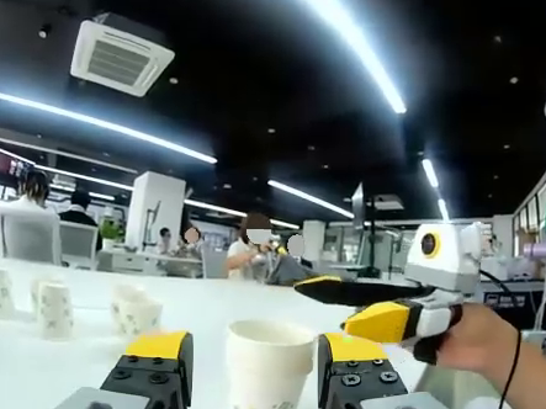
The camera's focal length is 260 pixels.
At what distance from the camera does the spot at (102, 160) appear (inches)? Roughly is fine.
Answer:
approximately 180 inches
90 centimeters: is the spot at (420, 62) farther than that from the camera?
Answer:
yes
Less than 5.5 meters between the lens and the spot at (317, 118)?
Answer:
yes
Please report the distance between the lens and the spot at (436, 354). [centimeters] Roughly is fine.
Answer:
approximately 20 centimeters
